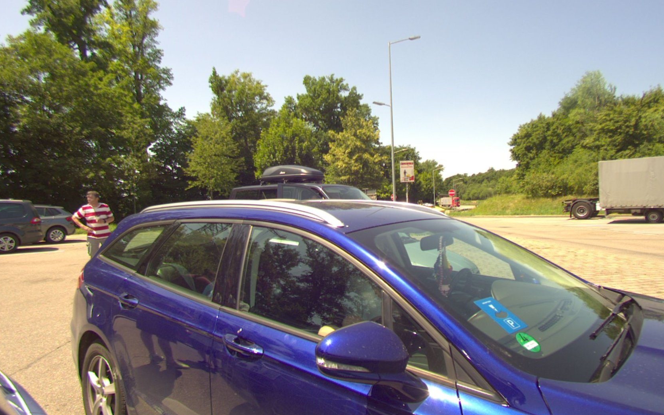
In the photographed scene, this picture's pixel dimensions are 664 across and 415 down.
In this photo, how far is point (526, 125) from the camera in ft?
163

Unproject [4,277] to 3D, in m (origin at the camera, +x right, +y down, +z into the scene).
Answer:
(-6.88, 1.44, 8.39)

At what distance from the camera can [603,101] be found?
41563 mm

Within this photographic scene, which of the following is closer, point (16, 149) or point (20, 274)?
point (20, 274)

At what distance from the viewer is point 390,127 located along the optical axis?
27.0 meters

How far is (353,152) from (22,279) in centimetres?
1893

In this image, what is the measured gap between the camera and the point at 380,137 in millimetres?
23980

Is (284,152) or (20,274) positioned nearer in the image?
(20,274)

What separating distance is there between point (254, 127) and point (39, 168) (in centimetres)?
3000

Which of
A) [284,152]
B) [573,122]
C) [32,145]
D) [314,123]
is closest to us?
[32,145]

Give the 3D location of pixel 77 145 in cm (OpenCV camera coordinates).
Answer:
(-1609, -383, 2506)

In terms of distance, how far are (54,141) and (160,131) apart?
14890 millimetres

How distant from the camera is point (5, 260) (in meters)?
11.2

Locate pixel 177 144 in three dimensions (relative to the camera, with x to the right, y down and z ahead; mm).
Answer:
(-15745, -6239, 40444)

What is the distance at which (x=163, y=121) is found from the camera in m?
41.5

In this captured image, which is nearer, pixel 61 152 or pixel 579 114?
pixel 61 152

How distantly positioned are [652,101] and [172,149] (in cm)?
4895

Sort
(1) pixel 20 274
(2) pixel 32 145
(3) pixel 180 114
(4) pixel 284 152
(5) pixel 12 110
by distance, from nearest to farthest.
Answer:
(1) pixel 20 274, (2) pixel 32 145, (5) pixel 12 110, (4) pixel 284 152, (3) pixel 180 114

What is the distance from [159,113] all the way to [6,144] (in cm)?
1519

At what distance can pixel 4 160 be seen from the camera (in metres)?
24.2

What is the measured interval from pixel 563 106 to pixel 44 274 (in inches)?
2149

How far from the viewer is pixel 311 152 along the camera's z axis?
3582 centimetres

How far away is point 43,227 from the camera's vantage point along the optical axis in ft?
51.4
